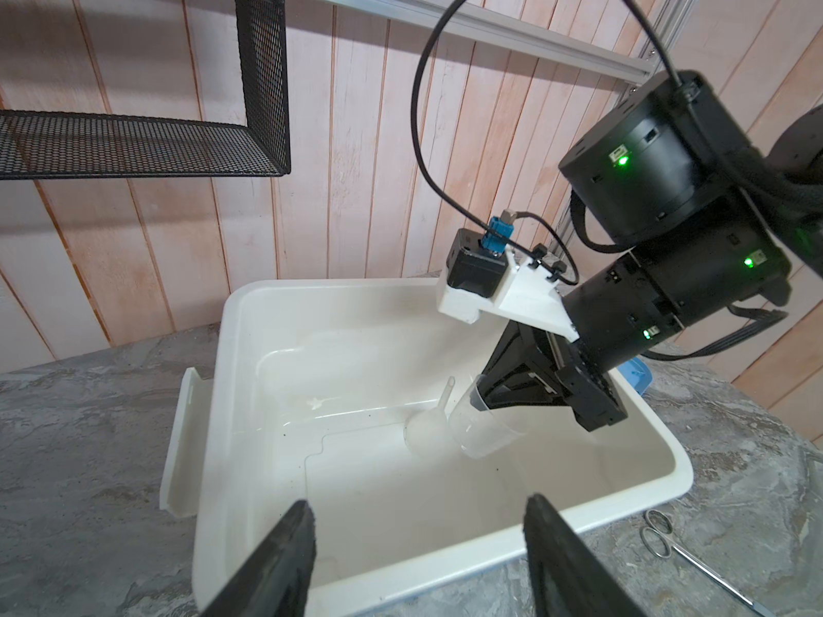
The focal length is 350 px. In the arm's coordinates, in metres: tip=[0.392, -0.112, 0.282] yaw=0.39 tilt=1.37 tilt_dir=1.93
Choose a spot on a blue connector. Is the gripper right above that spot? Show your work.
Blue connector: at (491, 242)
Where the gripper would land: below the image
Gap right in the image ≈ 0.045 m
Gap up in the image ≈ 0.146 m
Image right, in the arm's axes = (cos(yaw), sin(yaw)) = (cos(0.39), sin(0.39)) = (0.925, 0.380)
Image up, in the arm's axes = (-sin(yaw), cos(yaw)) = (-0.380, 0.925)
Move = gap right · image right + gap up · image up = 0.045 · (0.925, 0.380) + 0.146 · (-0.380, 0.925) = (-0.014, 0.152) m
Target = tip + move = (0.392, -0.112) + (-0.014, 0.152) = (0.378, 0.040) m
Length of the move = √((-0.014)² + 0.152²) = 0.153 m
Lined up (within 0.02 m)? 0.153 ≥ 0.02, so no
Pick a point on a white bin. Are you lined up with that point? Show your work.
White bin: at (337, 356)
Where the gripper would land: below the image
Gap right in the image ≈ -0.053 m
Gap up in the image ≈ 0.218 m
Image right, in the arm's axes = (cos(yaw), sin(yaw)) = (cos(0.39), sin(0.39)) = (0.925, 0.380)
Image up, in the arm's axes = (-sin(yaw), cos(yaw)) = (-0.380, 0.925)
Move = gap right · image right + gap up · image up = -0.053 · (0.925, 0.380) + 0.218 · (-0.380, 0.925) = (-0.132, 0.182) m
Target = tip + move = (0.392, -0.112) + (-0.132, 0.182) = (0.260, 0.070) m
Length of the move = √((-0.132)² + 0.182²) = 0.225 m
Lined up (within 0.02 m)? 0.225 ≥ 0.02, so no
